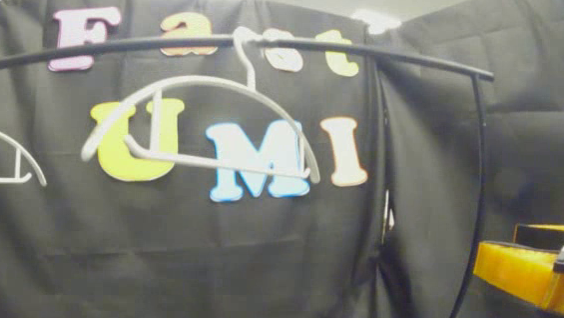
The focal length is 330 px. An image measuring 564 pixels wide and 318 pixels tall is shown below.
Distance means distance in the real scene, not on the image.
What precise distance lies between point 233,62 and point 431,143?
89.1cm

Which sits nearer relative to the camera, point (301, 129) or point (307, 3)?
point (301, 129)

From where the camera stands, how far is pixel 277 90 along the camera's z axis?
122.5 centimetres

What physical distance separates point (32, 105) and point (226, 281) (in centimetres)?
100.1

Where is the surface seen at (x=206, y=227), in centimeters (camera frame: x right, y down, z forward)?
(-24.3, 25.7, 100.8)

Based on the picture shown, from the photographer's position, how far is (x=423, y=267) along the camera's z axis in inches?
42.32

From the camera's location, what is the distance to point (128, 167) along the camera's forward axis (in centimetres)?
95.9

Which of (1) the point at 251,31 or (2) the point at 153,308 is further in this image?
(1) the point at 251,31

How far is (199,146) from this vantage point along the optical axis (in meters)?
1.070

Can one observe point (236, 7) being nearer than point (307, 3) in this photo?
Yes

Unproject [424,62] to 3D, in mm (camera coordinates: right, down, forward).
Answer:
(250, -175, 472)

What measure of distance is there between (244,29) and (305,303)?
1.279m

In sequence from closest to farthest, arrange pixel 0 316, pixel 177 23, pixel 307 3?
pixel 0 316, pixel 177 23, pixel 307 3

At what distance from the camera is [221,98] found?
44.94 inches

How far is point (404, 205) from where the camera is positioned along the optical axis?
115.7 centimetres

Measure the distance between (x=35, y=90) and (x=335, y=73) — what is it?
120.5 cm

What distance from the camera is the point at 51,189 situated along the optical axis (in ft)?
2.726

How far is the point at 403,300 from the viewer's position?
1.097 metres

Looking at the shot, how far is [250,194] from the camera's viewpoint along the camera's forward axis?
1087mm

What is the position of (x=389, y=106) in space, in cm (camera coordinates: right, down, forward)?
(48.2, -25.2, 132.1)

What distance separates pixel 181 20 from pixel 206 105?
1.541 feet

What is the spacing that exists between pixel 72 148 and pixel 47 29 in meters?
0.630

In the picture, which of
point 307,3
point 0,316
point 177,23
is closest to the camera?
point 0,316
